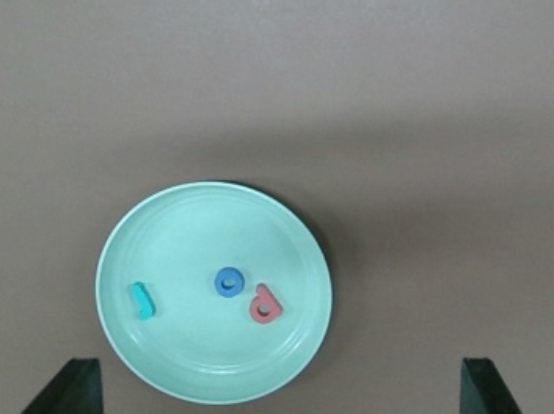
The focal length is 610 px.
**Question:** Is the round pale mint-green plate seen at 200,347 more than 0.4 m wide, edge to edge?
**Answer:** no

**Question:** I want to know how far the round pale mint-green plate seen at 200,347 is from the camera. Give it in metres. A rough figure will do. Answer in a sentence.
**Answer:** The depth is 0.54 m.

